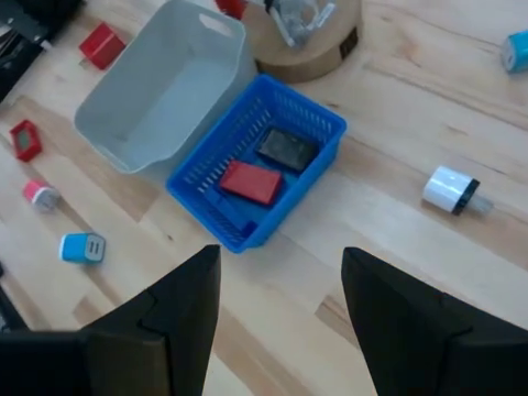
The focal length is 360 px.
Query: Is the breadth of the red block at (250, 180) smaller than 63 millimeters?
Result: yes
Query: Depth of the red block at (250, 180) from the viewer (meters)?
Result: about 0.37 meters
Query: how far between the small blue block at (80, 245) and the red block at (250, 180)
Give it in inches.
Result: about 8 inches
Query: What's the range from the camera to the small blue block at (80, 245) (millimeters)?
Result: about 407 millimeters
